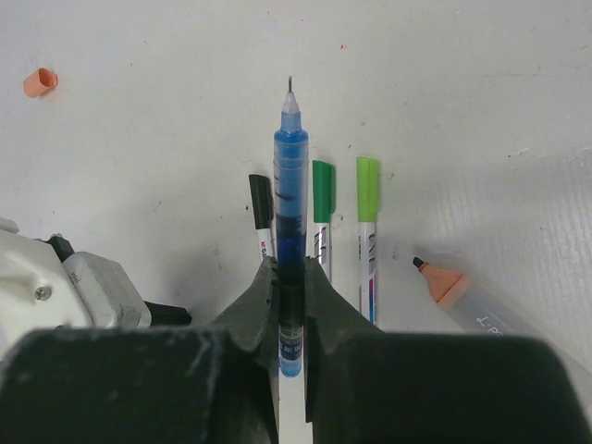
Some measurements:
Query: If the lime pen @ (366,166) were put where the blue pen @ (290,150) is and the blue pen @ (290,150) where the lime pen @ (366,166) is, would the blue pen @ (290,150) be moving away from the camera?
A) yes
B) no
Result: A
Query: If this scene were split into depth-ordered layers for compositing, would the layer for the green pen @ (324,171) sit above the layer for the blue pen @ (290,150)?
A) no
B) yes
Result: A
